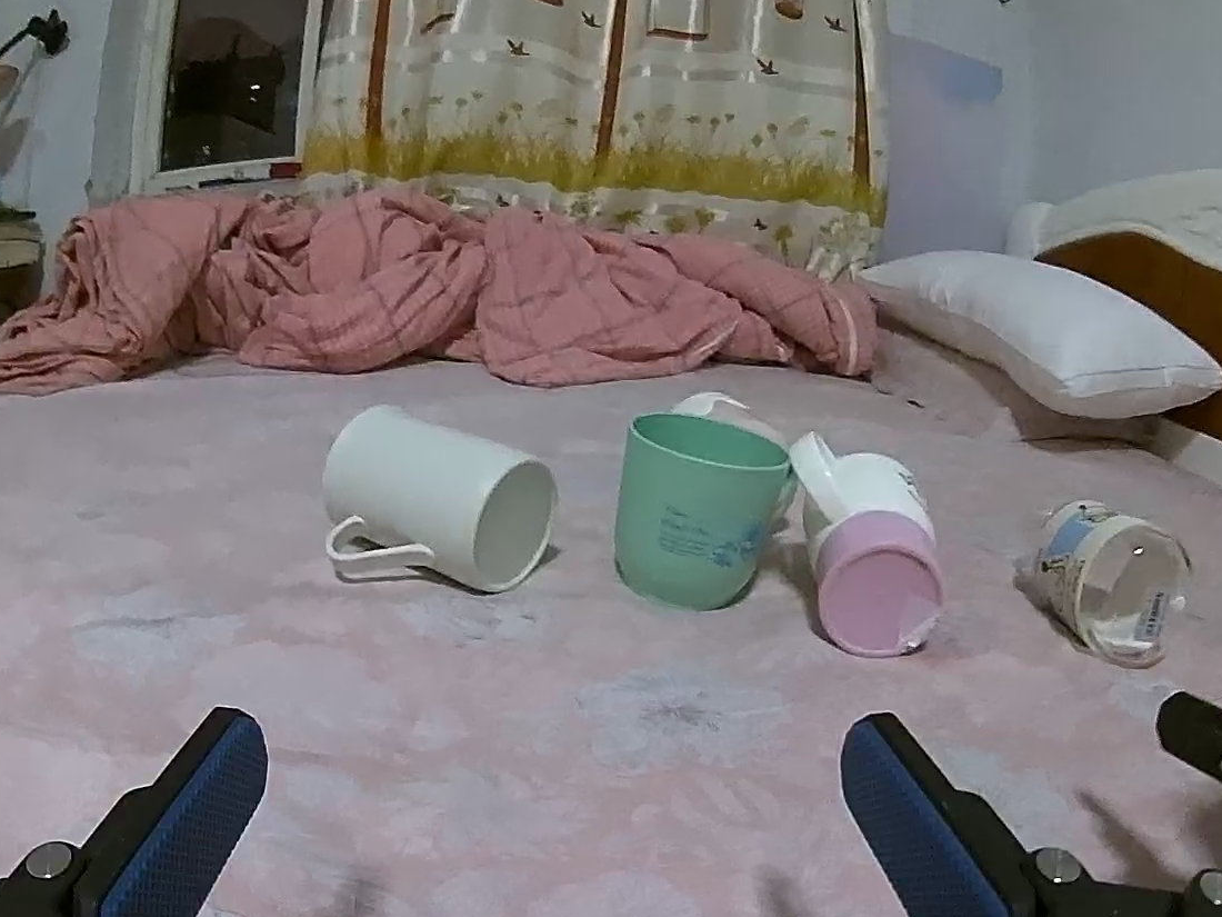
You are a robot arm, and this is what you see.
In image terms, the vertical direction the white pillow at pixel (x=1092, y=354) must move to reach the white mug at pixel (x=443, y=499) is down.
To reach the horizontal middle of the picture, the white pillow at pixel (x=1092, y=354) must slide left.
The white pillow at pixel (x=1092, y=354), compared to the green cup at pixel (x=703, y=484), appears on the right side in the image.
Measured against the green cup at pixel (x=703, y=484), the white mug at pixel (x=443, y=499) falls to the left in the image.
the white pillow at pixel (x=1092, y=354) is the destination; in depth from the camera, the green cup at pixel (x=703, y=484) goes farther
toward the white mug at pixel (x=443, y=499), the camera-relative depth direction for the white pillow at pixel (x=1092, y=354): closer
